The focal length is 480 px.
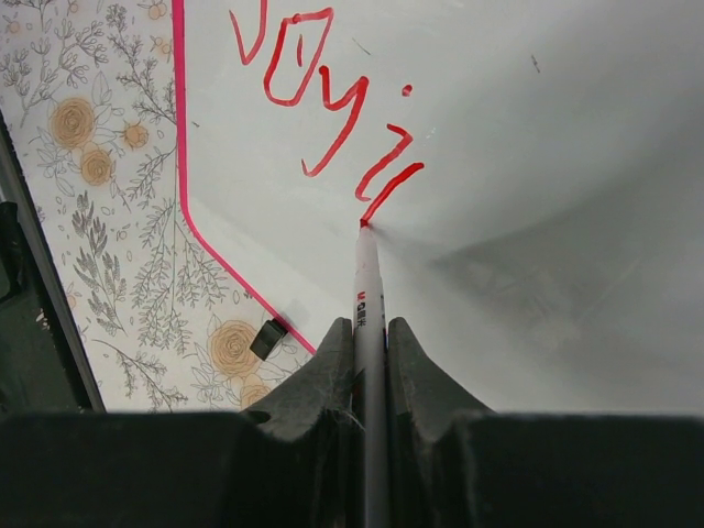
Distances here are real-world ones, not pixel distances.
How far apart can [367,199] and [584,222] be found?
0.082 meters

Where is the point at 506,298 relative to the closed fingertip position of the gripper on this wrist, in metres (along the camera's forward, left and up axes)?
(0.007, -0.045, 0.009)

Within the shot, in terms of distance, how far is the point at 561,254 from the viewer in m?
0.132

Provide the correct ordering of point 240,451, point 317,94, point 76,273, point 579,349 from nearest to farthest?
point 240,451 < point 579,349 < point 317,94 < point 76,273

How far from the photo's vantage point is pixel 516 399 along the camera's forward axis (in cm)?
18.0

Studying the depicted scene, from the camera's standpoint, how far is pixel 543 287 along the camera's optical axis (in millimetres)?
142

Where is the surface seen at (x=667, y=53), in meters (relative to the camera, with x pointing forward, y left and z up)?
(0.091, -0.062, 0.042)

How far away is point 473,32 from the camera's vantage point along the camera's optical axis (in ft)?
0.388

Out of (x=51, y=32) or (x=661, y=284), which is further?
(x=51, y=32)

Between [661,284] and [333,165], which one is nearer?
[661,284]

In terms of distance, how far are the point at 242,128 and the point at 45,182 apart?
0.249 meters

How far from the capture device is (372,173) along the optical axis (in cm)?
17.1

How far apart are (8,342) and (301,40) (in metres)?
0.356

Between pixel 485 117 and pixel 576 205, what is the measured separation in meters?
0.034

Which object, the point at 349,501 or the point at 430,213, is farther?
the point at 430,213

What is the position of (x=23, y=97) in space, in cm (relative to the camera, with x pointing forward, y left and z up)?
(38.3, 25.6, 13.0)

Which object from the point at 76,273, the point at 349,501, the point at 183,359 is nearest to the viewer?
the point at 349,501

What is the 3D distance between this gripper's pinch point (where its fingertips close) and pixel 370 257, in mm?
27

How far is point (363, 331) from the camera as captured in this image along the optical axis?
13.3cm

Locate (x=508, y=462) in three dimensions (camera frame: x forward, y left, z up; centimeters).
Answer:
(3.1, -1.0, -1.3)

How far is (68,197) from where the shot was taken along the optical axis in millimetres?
370

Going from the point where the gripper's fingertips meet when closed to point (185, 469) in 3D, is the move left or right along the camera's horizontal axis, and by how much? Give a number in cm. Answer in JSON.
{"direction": "left", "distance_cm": 1.7}

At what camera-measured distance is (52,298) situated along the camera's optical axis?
14.74 inches

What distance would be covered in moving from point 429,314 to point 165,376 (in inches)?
9.23

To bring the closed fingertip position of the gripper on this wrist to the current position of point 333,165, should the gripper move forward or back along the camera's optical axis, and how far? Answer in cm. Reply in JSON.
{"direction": "forward", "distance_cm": 3.3}

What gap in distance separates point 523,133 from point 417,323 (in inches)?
3.83

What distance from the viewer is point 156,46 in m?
0.357
